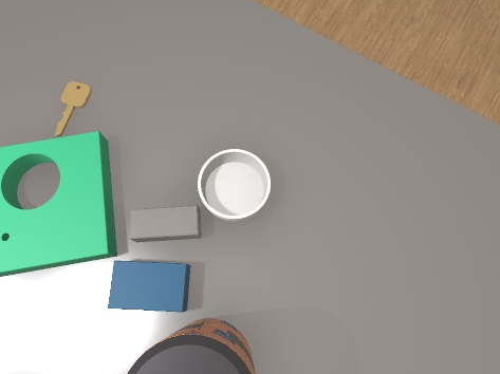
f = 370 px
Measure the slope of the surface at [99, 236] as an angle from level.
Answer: Approximately 0 degrees.
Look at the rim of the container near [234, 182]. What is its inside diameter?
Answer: Approximately 5 centimetres.
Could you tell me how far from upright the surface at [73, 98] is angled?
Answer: Approximately 89 degrees.
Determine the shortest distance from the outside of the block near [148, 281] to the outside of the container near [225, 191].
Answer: Approximately 4 centimetres.
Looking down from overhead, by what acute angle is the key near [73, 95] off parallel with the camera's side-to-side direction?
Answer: Approximately 74 degrees.
